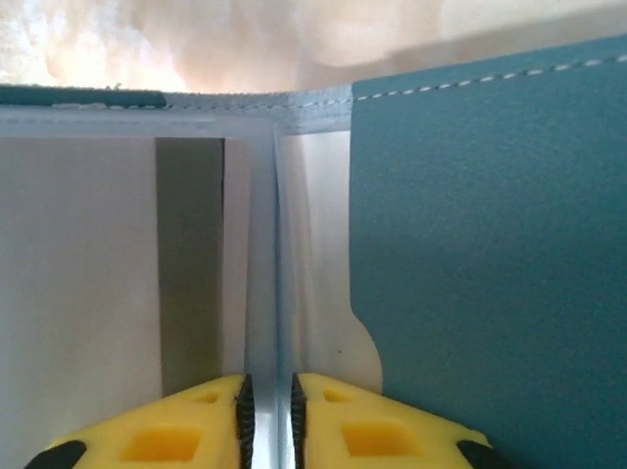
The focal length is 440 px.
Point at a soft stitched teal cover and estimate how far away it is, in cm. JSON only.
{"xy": [489, 188], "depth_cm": 6.3}
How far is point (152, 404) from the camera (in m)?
0.07
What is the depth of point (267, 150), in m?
0.09
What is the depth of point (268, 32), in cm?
10.0
